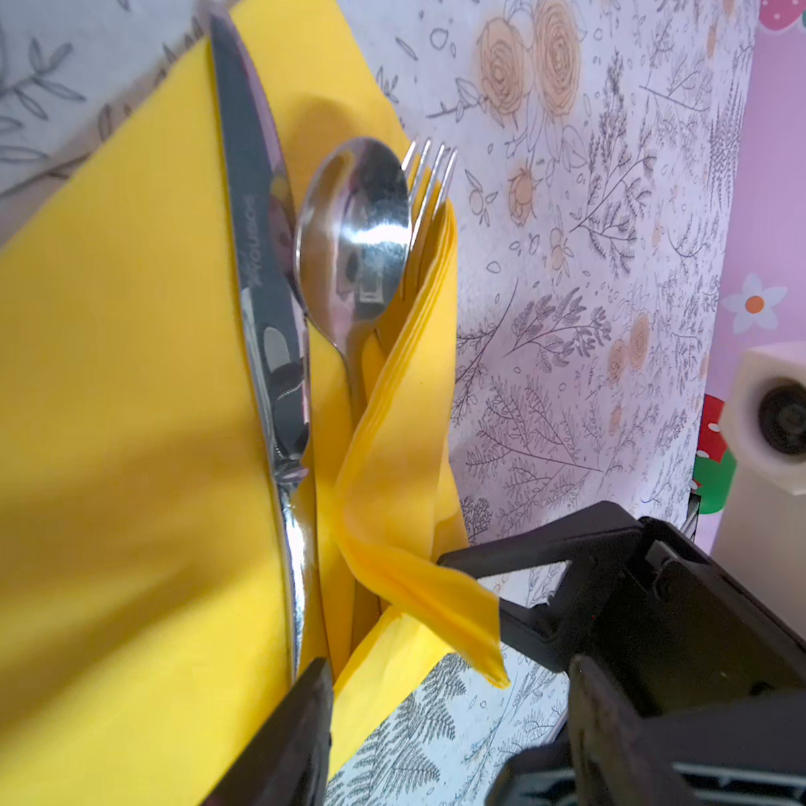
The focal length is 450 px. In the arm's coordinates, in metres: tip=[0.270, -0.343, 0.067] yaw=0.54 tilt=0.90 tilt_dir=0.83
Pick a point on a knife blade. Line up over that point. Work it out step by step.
Knife blade: pixel (263, 216)
Going straight down, the gripper lands at: (302, 587)
Gap right in the image ≈ -0.004 m
Gap up in the image ≈ 0.090 m
Image right, in the arm's axes = (cos(yaw), sin(yaw)) = (cos(0.54), sin(0.54)) = (0.858, 0.514)
Image up, in the arm's axes = (-sin(yaw), cos(yaw)) = (-0.514, 0.858)
Move = gap right × image right + gap up × image up = -0.004 × (0.858, 0.514) + 0.090 × (-0.514, 0.858) = (-0.050, 0.075) m
New position = tip + move = (0.270, -0.343) + (-0.050, 0.075) = (0.220, -0.268) m
Distance to move = √((-0.050)² + 0.075²) = 0.090 m
Lined up already (within 0.02 m)? 0.090 ≥ 0.02, so no
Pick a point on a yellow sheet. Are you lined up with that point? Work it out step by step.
Yellow sheet: pixel (57, 645)
Going straight down, the gripper lands at: (302, 587)
Gap right in the image ≈ -0.051 m
Gap up in the image ≈ 0.013 m (measured parallel to the ground, though from here the point appears below the landing spot)
Image right, in the arm's axes = (cos(yaw), sin(yaw)) = (cos(0.54), sin(0.54)) = (0.858, 0.514)
Image up, in the arm's axes = (-sin(yaw), cos(yaw)) = (-0.514, 0.858)
Move = gap right × image right + gap up × image up = -0.051 × (0.858, 0.514) + 0.013 × (-0.514, 0.858) = (-0.050, -0.015) m
New position = tip + move = (0.270, -0.343) + (-0.050, -0.015) = (0.220, -0.358) m
Distance to move = √((-0.050)² + (-0.015)²) = 0.052 m
Lined up (within 0.02 m)? 0.052 ≥ 0.02, so no
